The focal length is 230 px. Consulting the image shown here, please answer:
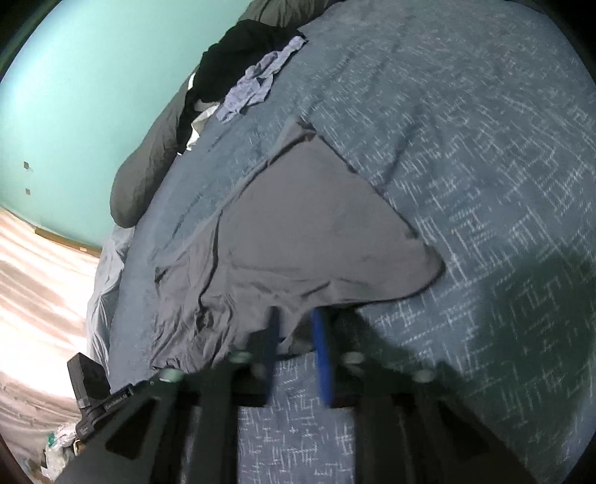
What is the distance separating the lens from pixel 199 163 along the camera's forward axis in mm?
490

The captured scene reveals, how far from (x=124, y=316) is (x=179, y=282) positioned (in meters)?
0.577

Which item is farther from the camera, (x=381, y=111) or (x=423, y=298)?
(x=381, y=111)

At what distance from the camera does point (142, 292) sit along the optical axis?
486 mm

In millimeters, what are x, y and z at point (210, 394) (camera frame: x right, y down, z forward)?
(-27, 44, 59)

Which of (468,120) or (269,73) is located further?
(269,73)

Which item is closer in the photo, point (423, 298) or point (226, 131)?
point (423, 298)

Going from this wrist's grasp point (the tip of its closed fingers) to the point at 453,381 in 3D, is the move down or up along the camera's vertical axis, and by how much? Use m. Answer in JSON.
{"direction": "down", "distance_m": 0.018}

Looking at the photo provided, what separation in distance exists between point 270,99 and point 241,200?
25.2 centimetres

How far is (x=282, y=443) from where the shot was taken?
0.115 meters

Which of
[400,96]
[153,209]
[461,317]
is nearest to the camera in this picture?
[461,317]

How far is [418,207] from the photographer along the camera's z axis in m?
0.121

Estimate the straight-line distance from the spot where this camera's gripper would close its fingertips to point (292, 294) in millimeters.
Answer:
26

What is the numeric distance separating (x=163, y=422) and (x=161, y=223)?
0.638 metres

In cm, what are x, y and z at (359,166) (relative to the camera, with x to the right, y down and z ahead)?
(4.7, -6.7, 15.8)

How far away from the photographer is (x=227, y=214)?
0.258 m

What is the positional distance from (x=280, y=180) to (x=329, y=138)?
2.38 inches

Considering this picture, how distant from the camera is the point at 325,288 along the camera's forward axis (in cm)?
13.8

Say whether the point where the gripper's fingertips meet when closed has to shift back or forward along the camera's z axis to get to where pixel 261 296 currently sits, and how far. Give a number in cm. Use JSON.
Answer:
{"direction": "forward", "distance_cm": 4.5}

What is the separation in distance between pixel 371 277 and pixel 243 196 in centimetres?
17.2

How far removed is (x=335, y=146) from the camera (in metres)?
0.181

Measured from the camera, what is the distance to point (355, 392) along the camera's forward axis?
0.063 m

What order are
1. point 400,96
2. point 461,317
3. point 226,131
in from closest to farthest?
1. point 461,317
2. point 400,96
3. point 226,131

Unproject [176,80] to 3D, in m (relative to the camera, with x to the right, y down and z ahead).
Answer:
(-0.584, -0.856, 0.755)

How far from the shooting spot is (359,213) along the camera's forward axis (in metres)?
0.140

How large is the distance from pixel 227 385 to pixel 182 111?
936 mm

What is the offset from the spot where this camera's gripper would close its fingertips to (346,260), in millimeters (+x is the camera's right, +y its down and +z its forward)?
(29, -34, 6)
